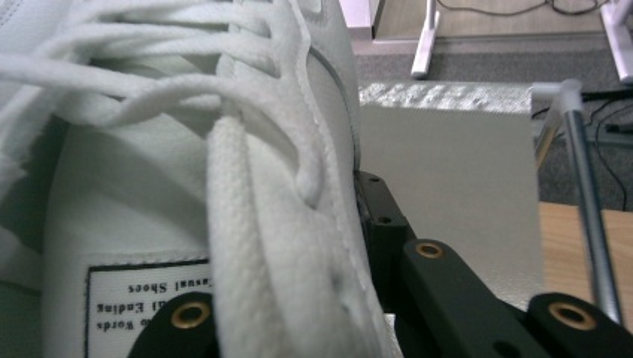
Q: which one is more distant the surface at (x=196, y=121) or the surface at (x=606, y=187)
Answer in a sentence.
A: Of the surface at (x=196, y=121) and the surface at (x=606, y=187), the one with the larger depth is the surface at (x=606, y=187).
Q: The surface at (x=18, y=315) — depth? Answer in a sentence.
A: The z-distance from the camera to the surface at (x=18, y=315) is 9.1 centimeters.
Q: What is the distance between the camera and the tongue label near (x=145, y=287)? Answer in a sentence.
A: From the lens, the tongue label near (x=145, y=287) is about 8.6 centimeters away.
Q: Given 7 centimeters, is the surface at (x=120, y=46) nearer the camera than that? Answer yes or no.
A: No.
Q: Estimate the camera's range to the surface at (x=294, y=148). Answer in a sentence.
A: From the viewpoint of this photo, the surface at (x=294, y=148) is 7.1 centimeters away.
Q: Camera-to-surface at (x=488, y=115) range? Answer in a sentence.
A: From the viewpoint of this photo, the surface at (x=488, y=115) is 21.7 centimeters away.
